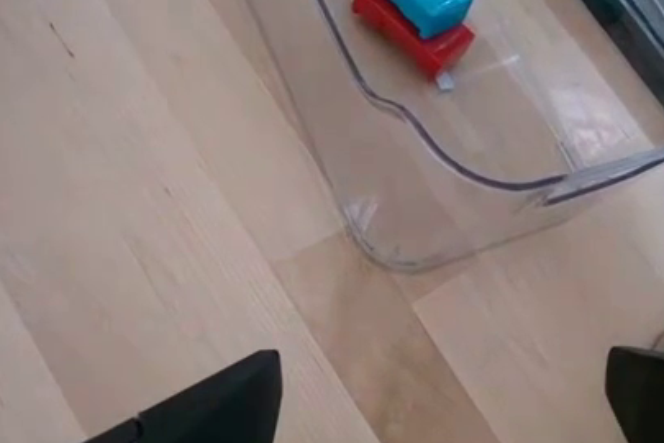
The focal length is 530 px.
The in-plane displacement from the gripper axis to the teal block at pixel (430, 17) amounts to 0.4 cm right and 8.7 cm up.
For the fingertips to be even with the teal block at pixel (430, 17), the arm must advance 20.5 cm.
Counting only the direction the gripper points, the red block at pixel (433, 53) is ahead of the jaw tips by 21.5 cm.
